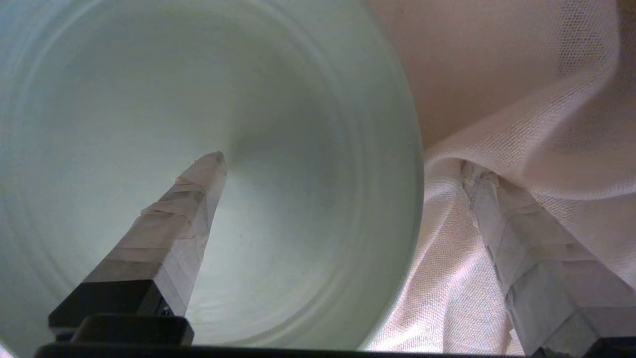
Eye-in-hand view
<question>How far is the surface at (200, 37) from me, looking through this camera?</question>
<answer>approx. 139 millimeters</answer>
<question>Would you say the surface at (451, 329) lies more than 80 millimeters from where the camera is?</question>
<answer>yes</answer>
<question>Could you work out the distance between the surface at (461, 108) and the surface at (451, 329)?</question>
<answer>approx. 105 millimeters</answer>
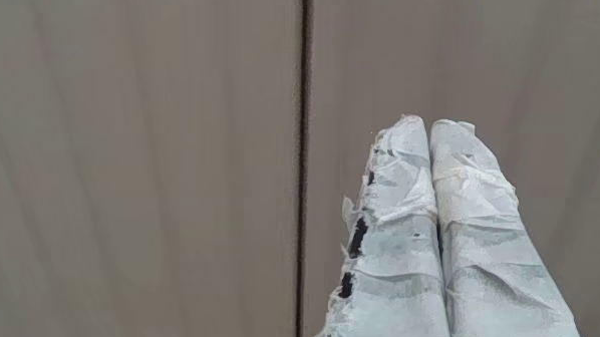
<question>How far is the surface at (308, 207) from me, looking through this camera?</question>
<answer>approx. 376 millimeters</answer>
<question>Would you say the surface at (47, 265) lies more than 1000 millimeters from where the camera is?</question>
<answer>no</answer>
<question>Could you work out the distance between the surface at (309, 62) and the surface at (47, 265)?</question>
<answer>approx. 250 millimeters</answer>
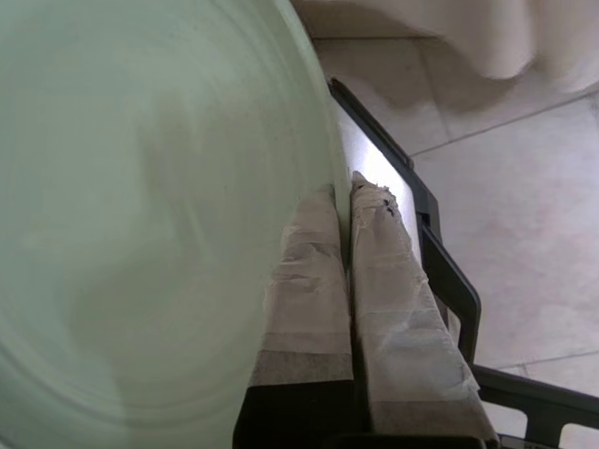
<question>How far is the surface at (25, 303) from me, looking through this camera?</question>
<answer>approx. 205 millimeters</answer>
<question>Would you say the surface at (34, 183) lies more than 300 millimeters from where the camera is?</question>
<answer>no</answer>
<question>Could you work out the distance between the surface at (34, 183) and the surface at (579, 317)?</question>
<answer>approx. 656 millimeters</answer>
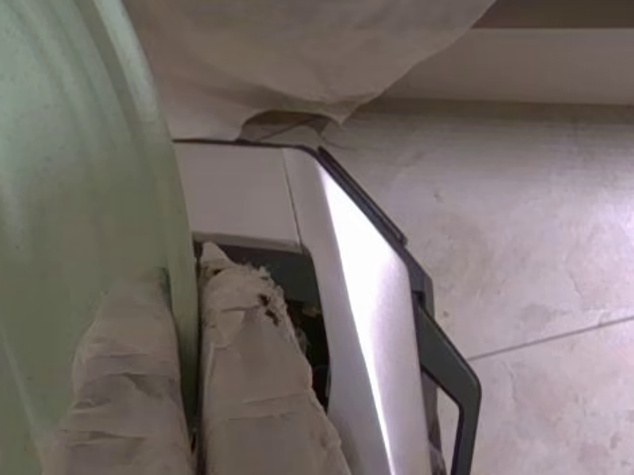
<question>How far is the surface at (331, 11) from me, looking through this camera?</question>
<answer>approx. 601 millimeters</answer>
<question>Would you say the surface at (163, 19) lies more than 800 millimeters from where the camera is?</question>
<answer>no</answer>
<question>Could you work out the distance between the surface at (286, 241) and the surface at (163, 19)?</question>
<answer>approx. 264 millimeters</answer>
